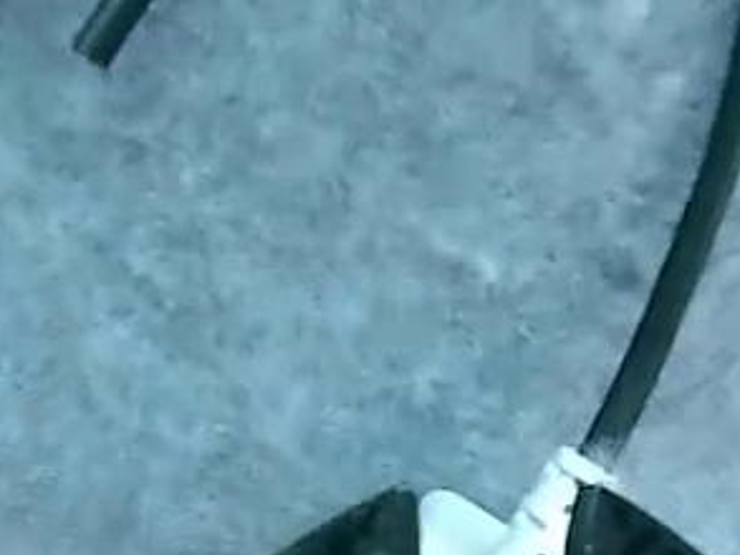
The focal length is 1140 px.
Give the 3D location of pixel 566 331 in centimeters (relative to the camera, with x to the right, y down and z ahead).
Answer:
(2.8, 0.8, 15.9)

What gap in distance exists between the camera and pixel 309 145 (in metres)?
0.159

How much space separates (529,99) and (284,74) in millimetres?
33

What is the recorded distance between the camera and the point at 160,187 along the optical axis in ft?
0.540

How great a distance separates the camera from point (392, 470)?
0.169 meters

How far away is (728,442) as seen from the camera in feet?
0.522

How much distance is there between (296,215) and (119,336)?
32mm

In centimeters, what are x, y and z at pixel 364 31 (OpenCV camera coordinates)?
(-0.1, -3.3, 15.5)

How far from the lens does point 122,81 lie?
0.531 ft

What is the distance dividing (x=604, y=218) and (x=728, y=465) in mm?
41

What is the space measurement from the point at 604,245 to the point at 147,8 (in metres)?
0.069

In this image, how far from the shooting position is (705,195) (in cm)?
15.0

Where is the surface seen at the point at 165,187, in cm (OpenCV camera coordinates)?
(-2.8, -1.2, 16.4)

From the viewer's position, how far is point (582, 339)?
0.159 meters

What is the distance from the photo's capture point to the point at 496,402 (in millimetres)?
164

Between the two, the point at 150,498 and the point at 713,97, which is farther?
the point at 150,498

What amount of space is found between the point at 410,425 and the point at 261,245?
34mm

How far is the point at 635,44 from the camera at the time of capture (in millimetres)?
149

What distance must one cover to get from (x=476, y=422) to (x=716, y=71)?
0.060 metres

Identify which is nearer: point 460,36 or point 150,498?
point 460,36
